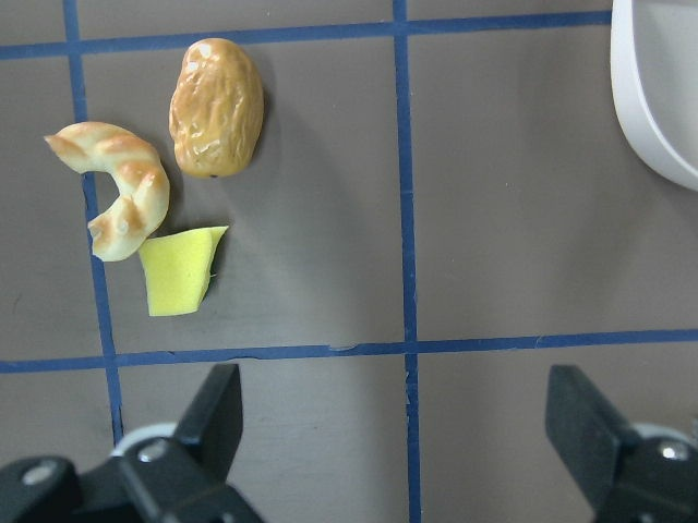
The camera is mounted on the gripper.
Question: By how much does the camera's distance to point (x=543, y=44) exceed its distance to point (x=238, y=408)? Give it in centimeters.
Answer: 23 cm

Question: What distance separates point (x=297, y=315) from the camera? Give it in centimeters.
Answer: 39 cm

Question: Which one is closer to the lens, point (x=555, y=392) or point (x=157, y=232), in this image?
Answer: point (x=555, y=392)

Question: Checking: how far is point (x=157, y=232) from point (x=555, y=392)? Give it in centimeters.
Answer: 32 cm

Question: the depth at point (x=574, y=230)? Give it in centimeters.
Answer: 38 cm

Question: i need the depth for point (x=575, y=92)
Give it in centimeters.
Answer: 36 cm

